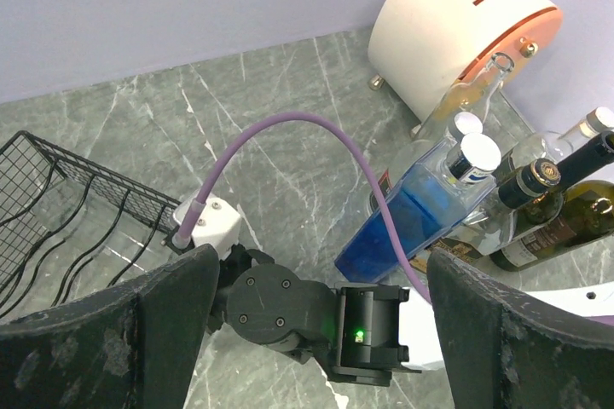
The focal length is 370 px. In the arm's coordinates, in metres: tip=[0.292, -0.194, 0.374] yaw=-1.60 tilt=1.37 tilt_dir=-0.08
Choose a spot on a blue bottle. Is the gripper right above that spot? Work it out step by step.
Blue bottle: at (447, 182)
Spot straight below the gripper: (282, 310)
Offset right in the image ~ 0.116 m
Offset up in the image ~ 0.097 m
Image right, in the arm's axes = (cos(yaw), sin(yaw)) = (cos(-1.60), sin(-1.60)) = (-0.029, -1.000)
Image up, in the arm's axes = (-sin(yaw), cos(yaw)) = (1.000, -0.029)
Move = offset right * image right + offset up * image up = 0.116 * (-0.029, -1.000) + 0.097 * (1.000, -0.029) = (0.094, -0.119) m
New position = tip + move = (0.292, -0.194) + (0.094, -0.119) = (0.386, -0.313) m
Length of the move = sqrt(0.094**2 + (-0.119)**2) = 0.152 m
Lined up (within 0.02 m)? 0.152 >= 0.02, so no
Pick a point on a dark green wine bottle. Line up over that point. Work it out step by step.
Dark green wine bottle: at (594, 213)
Spot straight below the gripper: (282, 310)
Offset right in the image ~ 0.367 m
Offset up in the image ~ 0.143 m
Image right, in the arm's axes = (cos(yaw), sin(yaw)) = (cos(-1.60), sin(-1.60)) = (-0.029, -1.000)
Image up, in the arm's axes = (-sin(yaw), cos(yaw)) = (1.000, -0.029)
Move = offset right * image right + offset up * image up = 0.367 * (-0.029, -1.000) + 0.143 * (1.000, -0.029) = (0.132, -0.371) m
New position = tip + move = (0.292, -0.194) + (0.132, -0.371) = (0.424, -0.565) m
Length of the move = sqrt(0.132**2 + (-0.371)**2) = 0.394 m
Lined up already (within 0.02 m)? 0.394 >= 0.02, so no
